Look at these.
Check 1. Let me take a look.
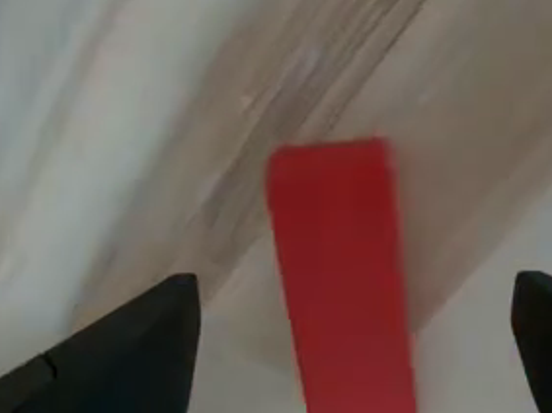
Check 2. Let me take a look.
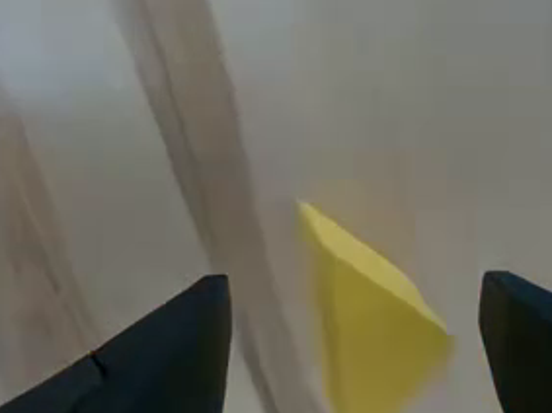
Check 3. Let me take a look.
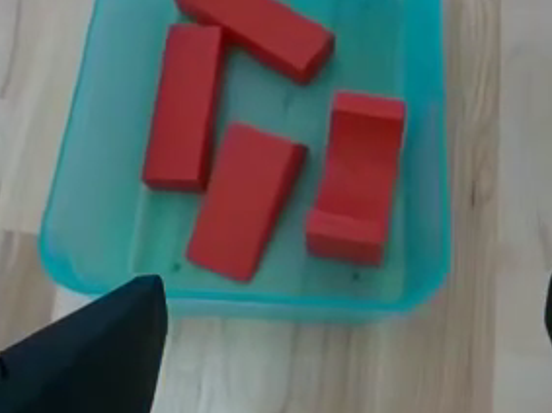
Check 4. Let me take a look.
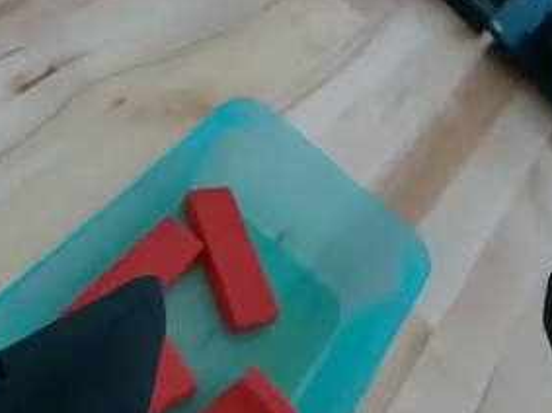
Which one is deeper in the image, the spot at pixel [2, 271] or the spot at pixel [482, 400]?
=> spot at pixel [482, 400]
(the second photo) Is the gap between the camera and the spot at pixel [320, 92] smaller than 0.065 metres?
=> Nope
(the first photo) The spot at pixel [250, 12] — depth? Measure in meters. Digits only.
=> 0.124
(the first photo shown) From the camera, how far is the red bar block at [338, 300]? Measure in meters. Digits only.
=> 0.134
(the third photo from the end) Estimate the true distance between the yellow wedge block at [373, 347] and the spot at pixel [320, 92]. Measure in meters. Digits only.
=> 0.056
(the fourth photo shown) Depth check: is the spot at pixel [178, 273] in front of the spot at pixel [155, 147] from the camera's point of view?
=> Yep
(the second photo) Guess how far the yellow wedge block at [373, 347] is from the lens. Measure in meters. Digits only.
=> 0.137
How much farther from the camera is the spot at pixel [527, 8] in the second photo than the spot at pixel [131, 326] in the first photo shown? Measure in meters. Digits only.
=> 0.041
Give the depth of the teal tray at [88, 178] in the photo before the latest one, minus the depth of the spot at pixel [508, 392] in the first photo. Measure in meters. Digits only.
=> 0.070
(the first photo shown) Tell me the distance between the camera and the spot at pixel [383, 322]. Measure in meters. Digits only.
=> 0.135
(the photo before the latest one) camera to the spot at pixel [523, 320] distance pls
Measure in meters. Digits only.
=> 0.242
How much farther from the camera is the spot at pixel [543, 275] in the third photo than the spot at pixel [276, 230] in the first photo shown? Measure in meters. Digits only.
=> 0.117
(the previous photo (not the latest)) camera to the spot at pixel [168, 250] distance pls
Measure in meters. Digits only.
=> 0.264
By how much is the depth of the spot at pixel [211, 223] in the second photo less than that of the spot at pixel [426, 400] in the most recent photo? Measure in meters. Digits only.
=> 0.212
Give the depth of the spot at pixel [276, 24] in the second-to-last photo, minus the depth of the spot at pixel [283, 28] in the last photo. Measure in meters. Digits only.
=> -0.172
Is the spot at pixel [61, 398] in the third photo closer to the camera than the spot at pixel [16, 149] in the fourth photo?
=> Yep
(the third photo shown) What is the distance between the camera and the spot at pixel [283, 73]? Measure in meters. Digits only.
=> 0.280
